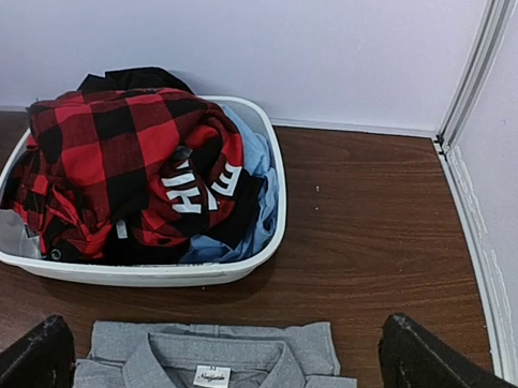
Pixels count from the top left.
### find the forward offset of the white label at column 210, row 376 from the fingertips along the gripper's pointing direction
Options: 12.1 cm | 21.0 cm
12.1 cm

### which direction should the robot hand go, and how much, to face the white label at column 210, row 376 straight on
Options: 1.2 cm to the left / 22.5 cm up | 1.2 cm to the left / 22.5 cm down
1.2 cm to the left / 22.5 cm down

### what sideways move puts the gripper in line with the white plastic tub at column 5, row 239?
Options: 26.7 cm to the left | 26.7 cm to the right
26.7 cm to the left

### Horizontal and vertical move so the jaws point at the grey shirt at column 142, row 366?
Options: 7.7 cm to the left / 21.7 cm up | 7.7 cm to the left / 21.7 cm down | 7.7 cm to the right / 21.7 cm down | 7.7 cm to the right / 21.7 cm up
7.7 cm to the left / 21.7 cm down

### Given the gripper's current pointing direction, how far ahead of the fingertips is the grey shirt?
Options: 18.3 cm | 12.5 cm | 26.9 cm | 39.5 cm
12.5 cm

### The flannel at column 142, row 164, relative to the gripper: left side or right side?
Options: right | left
left

### Determine if the end effector, advanced 11 cm along its pointing direction, would still be short of the flannel at column 142, row 164.
Options: No | Yes
Yes

